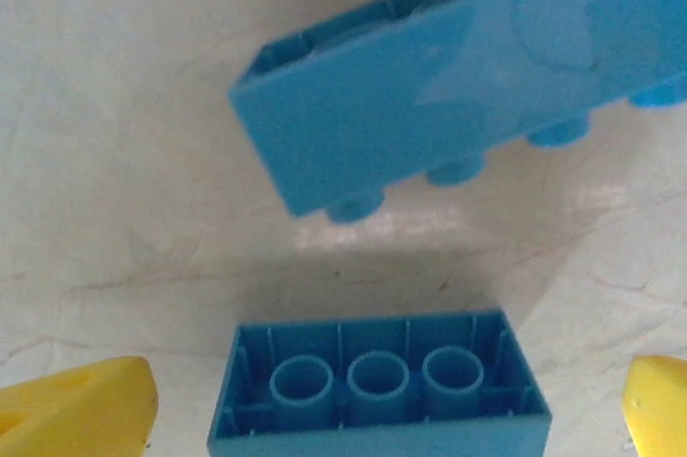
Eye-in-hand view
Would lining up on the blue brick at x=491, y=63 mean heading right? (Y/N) Y
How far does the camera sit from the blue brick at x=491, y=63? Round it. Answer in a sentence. I'd estimate 6 centimeters.
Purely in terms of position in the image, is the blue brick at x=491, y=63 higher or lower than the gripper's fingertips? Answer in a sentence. In the image, the blue brick at x=491, y=63 appears higher than the gripper's fingertips.
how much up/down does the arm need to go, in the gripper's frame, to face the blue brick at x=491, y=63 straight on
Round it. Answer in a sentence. That's 6 centimeters up, gripper frame.
